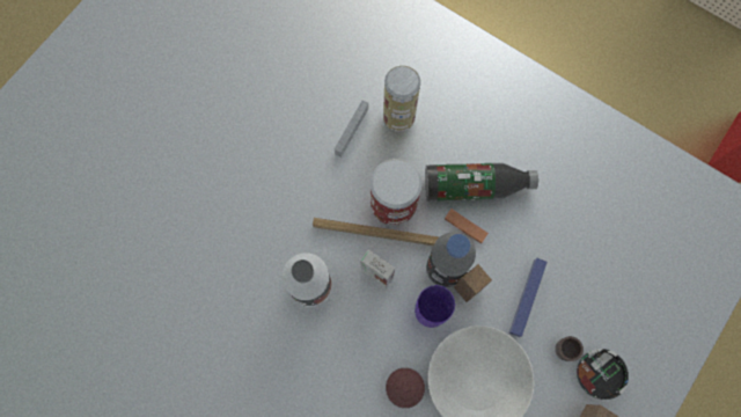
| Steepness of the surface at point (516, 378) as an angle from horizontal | 38° |
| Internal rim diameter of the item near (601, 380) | 6.5 cm |
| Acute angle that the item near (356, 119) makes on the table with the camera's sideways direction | 62° |
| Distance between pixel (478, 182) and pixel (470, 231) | 7.9 cm |
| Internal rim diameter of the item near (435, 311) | 5.2 cm |
